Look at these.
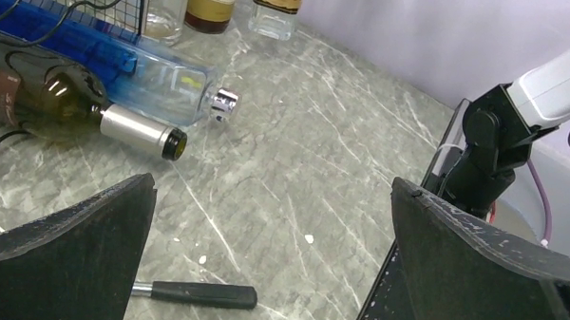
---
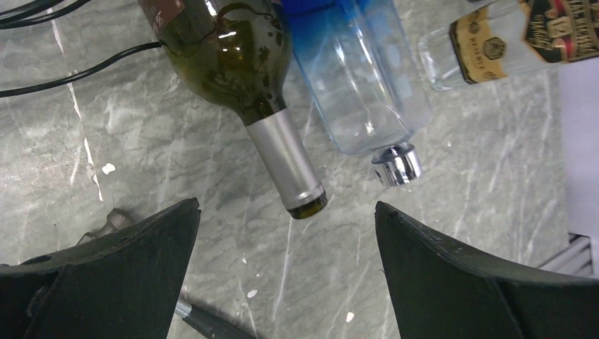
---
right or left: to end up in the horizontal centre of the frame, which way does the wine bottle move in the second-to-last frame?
right

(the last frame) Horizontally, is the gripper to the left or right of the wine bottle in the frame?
left

